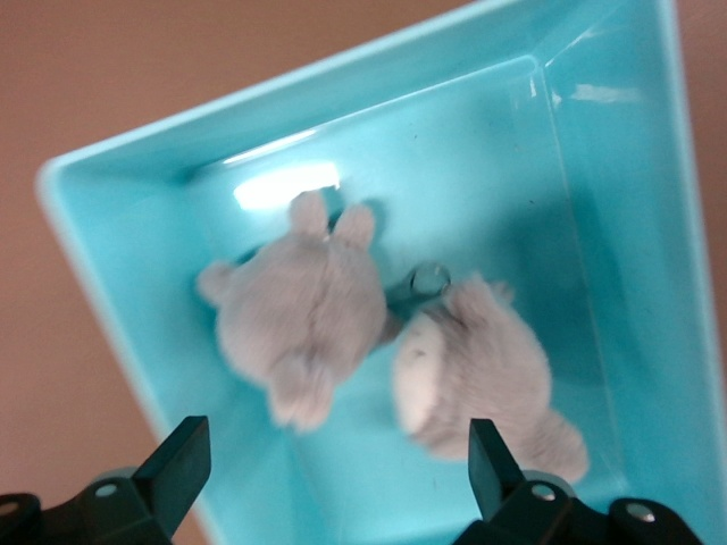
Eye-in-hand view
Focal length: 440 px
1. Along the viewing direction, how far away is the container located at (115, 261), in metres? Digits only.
0.200
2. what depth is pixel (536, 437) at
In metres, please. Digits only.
0.216
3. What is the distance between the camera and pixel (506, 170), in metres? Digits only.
0.260
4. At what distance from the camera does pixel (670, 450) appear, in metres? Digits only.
0.231
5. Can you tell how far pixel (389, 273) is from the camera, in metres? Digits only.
0.281
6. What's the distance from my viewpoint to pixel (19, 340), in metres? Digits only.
0.312
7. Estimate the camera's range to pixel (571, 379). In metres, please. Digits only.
0.291
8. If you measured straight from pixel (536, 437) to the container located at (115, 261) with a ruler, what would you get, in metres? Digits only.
0.217
